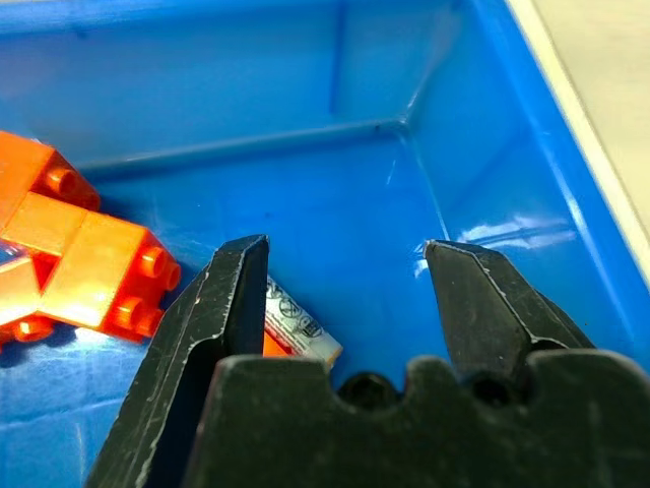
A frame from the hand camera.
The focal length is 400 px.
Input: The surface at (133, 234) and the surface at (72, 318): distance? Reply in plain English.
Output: Just about 3.1 centimeters.
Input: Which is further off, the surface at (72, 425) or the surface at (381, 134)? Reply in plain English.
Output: Farther: the surface at (381, 134)
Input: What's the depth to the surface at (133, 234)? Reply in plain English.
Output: Maybe 13.0 centimeters.
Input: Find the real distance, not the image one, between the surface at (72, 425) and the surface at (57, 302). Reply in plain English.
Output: I'd say 5.0 centimeters.
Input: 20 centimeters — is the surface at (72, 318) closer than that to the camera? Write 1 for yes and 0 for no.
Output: 1
